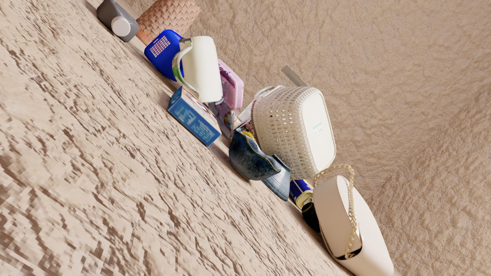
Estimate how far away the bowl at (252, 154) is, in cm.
61.3
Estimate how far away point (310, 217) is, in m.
0.766
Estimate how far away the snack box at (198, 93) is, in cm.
113.2
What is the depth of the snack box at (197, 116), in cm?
61.1
